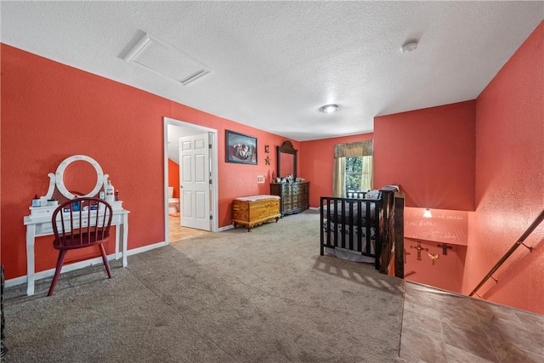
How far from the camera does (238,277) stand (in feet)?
7.09

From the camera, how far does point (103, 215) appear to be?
7.45ft

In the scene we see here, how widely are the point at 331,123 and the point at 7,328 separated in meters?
5.26

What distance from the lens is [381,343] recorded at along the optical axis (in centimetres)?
131

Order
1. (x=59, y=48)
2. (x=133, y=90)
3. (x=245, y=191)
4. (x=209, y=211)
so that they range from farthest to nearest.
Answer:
(x=245, y=191)
(x=209, y=211)
(x=133, y=90)
(x=59, y=48)

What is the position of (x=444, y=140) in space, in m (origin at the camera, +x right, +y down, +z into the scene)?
(3.09, -0.73, 3.51)

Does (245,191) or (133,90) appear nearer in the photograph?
(133,90)

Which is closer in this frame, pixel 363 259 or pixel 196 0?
pixel 196 0

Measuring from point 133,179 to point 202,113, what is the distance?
1706 millimetres

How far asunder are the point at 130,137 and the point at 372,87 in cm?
352

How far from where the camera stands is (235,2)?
146 centimetres

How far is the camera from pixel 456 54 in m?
2.05

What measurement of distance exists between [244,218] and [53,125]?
301 centimetres

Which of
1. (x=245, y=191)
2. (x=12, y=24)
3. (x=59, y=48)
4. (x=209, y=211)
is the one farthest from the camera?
(x=245, y=191)

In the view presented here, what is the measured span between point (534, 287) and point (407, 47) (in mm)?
2417

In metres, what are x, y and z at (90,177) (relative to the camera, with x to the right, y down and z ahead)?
(-2.25, -0.05, 2.44)

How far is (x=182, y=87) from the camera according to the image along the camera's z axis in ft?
9.13

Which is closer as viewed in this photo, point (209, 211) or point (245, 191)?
point (209, 211)

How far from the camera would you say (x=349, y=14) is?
154 centimetres

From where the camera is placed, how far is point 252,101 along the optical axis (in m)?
3.32

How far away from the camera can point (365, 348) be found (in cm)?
126

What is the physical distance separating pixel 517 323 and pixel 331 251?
1681mm

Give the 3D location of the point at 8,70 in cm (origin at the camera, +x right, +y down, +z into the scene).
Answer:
(-260, -109, 194)
